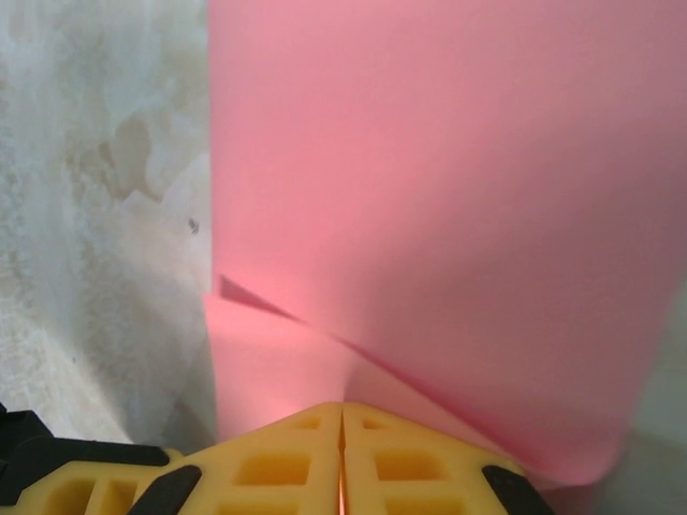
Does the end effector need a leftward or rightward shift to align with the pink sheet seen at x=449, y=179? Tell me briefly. Relative to my fingers, the pink sheet seen at x=449, y=179 is on my right.
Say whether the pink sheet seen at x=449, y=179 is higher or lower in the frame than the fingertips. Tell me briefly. In the frame, the pink sheet seen at x=449, y=179 appears higher than the fingertips.
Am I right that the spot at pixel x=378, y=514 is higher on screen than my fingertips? No.
